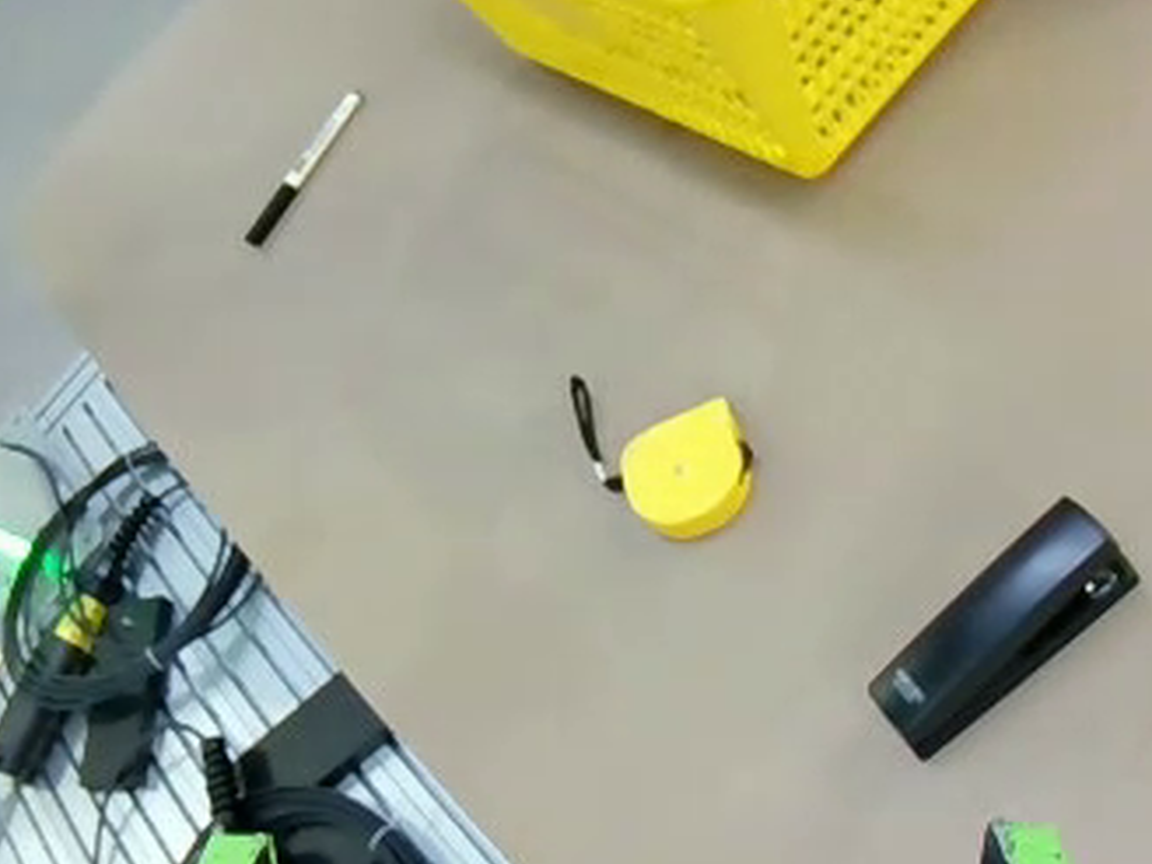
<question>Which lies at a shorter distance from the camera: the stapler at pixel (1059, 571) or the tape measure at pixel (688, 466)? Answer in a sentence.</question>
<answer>Out of the stapler at pixel (1059, 571) and the tape measure at pixel (688, 466), closest to the camera is the stapler.</answer>
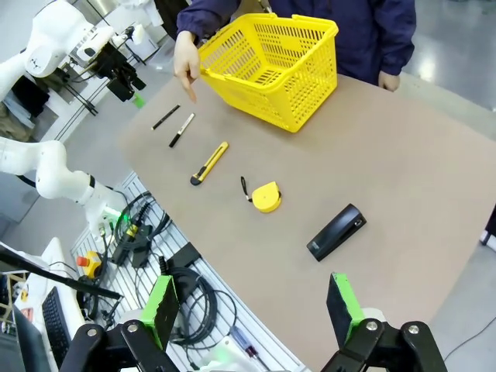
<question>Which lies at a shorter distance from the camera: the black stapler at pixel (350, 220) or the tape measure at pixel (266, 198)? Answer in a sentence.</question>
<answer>Out of the black stapler at pixel (350, 220) and the tape measure at pixel (266, 198), closest to the camera is the black stapler.</answer>
